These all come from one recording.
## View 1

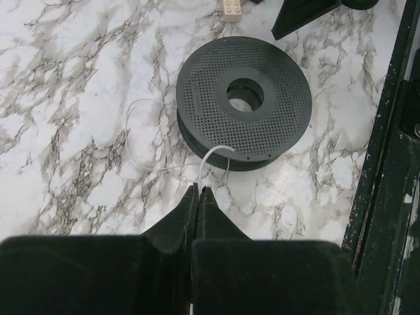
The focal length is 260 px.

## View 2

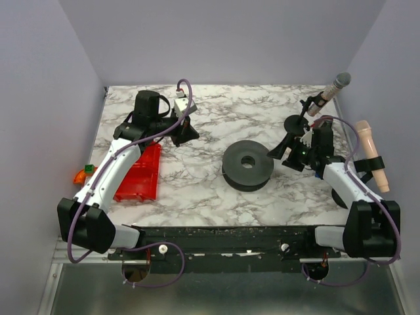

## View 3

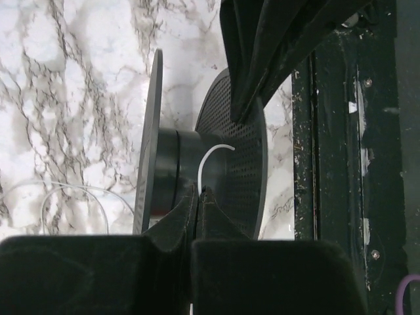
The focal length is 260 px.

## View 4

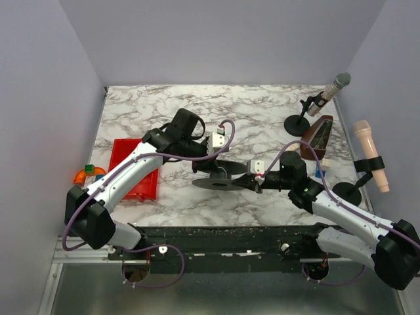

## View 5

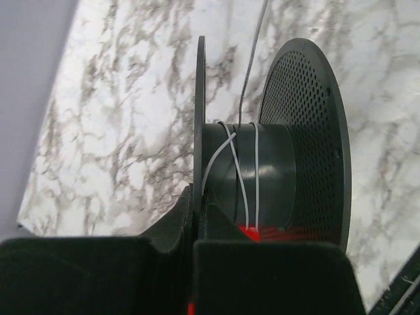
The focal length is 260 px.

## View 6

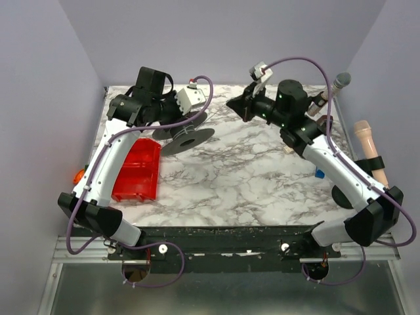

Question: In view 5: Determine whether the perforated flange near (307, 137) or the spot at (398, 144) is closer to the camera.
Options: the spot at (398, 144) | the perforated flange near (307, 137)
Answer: the perforated flange near (307, 137)

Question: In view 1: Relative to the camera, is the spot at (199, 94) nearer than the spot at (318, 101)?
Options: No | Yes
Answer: Yes

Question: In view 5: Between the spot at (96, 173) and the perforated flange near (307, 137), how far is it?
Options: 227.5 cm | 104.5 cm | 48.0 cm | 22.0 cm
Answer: 48.0 cm

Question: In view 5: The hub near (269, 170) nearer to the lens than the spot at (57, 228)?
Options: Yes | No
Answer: Yes

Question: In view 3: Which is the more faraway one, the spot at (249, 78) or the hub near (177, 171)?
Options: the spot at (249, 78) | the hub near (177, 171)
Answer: the hub near (177, 171)

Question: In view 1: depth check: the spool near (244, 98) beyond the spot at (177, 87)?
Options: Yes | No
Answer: Yes

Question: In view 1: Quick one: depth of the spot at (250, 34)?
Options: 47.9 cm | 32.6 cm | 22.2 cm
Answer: 47.9 cm

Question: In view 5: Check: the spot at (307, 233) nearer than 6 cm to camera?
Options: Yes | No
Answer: No

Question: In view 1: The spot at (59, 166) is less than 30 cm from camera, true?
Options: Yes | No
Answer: No

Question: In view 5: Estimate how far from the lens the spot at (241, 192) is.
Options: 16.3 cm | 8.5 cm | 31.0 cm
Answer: 16.3 cm

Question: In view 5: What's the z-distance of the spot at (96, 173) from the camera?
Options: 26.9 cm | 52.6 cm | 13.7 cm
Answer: 52.6 cm

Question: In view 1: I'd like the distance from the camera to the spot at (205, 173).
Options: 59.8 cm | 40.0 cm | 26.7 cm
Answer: 40.0 cm

